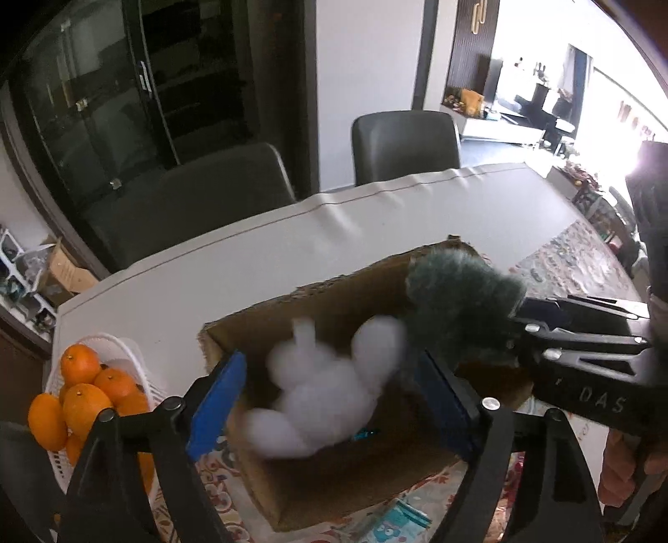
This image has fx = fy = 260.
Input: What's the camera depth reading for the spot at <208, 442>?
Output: 0.063 m or so.
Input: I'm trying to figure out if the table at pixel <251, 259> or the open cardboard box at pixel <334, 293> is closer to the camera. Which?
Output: Looks like the open cardboard box.
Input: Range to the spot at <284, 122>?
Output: It's 1.234 m away.
